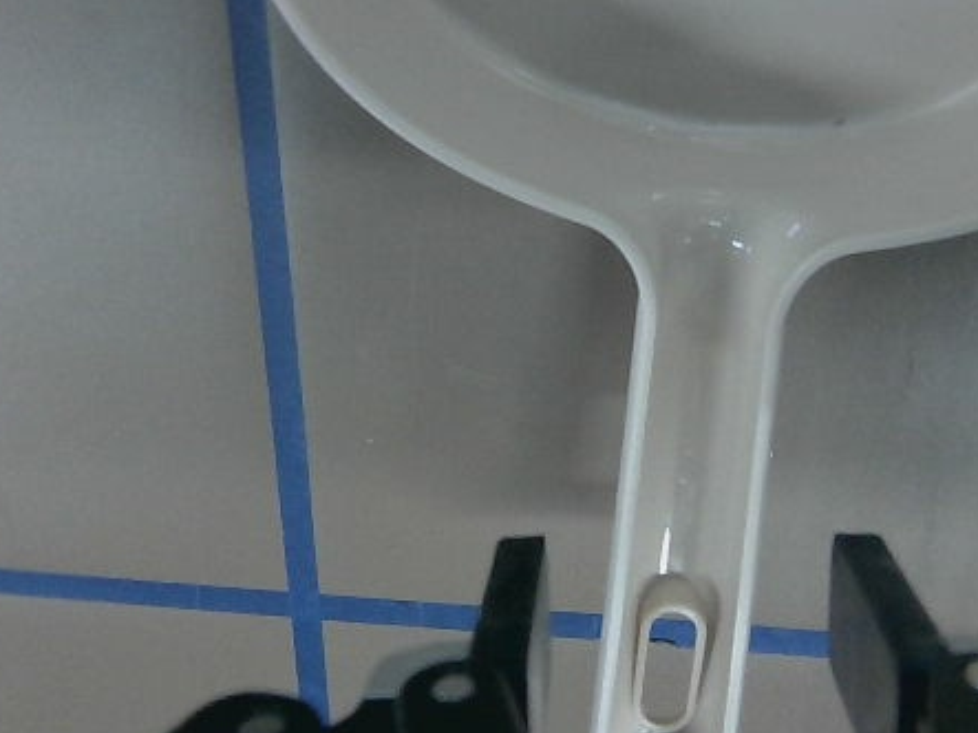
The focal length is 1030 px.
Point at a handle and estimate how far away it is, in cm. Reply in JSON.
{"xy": [718, 279], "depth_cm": 20.7}
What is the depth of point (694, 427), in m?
0.20
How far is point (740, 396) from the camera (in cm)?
20.5
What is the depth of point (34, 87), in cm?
26.8
